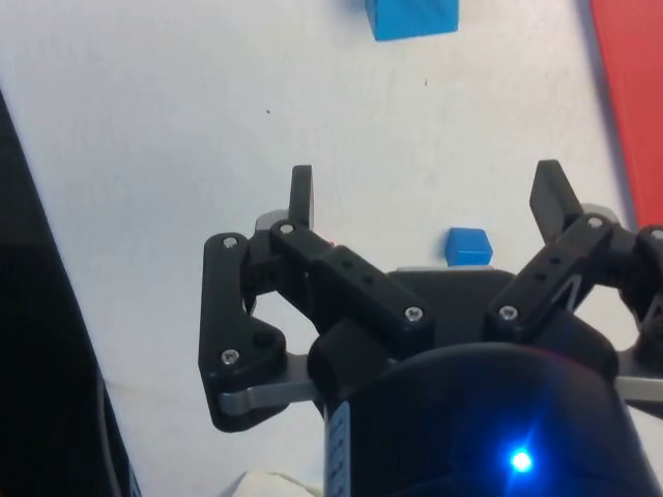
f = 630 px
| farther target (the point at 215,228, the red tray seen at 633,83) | The point at 215,228 |
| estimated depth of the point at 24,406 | 1323 mm |
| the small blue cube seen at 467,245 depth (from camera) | 523 mm |
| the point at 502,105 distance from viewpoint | 463 mm |
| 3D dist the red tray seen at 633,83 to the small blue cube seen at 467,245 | 169 mm |
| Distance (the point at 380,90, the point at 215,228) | 179 mm |
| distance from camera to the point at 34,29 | 411 mm |
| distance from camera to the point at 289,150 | 480 mm |
